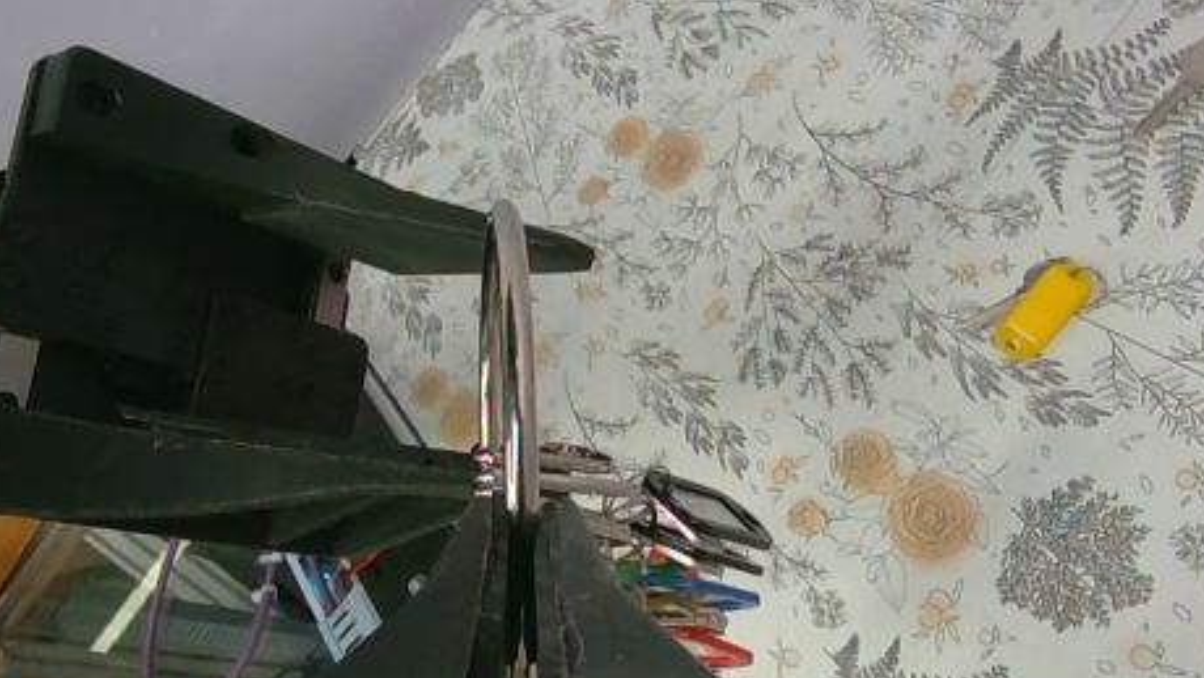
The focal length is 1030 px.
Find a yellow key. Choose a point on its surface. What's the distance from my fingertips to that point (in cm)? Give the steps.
Where the fingertips would meet: pixel (527, 511), depth ~ 14.9 cm
Yellow key: pixel (1061, 291), depth ~ 44.6 cm
Forward = object depth - fingertip depth = 44.6 - 14.9 = 29.7 cm
Right of the fingertips ~ 23.2 cm
Down from the fingertips ~ -5.9 cm
Distance = sqrt(forward**2 + right**2 + down**2) = sqrt(29.7**2 + 23.2**2 + (-5.9)**2) = 38.1 cm
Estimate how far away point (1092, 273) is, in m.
0.446
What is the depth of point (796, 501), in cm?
49.5
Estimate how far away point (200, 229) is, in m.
0.241
